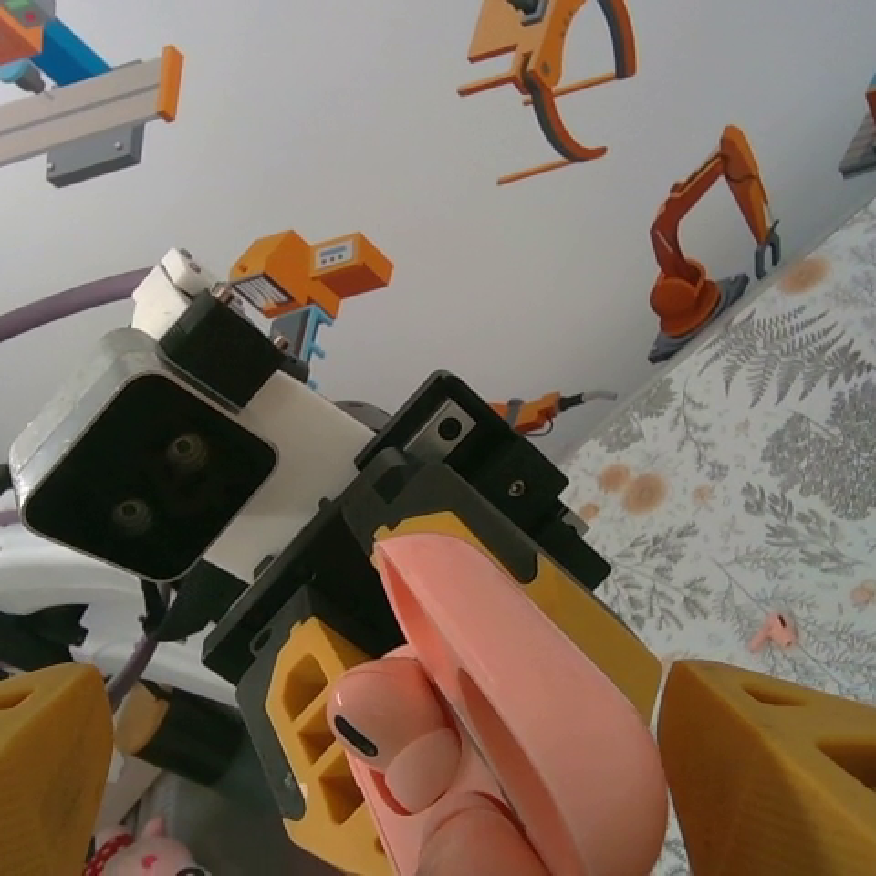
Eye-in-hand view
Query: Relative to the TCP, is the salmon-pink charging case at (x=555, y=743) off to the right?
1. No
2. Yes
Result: 2
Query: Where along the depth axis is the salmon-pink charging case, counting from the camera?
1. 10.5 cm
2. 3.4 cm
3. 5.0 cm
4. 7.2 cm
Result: 4
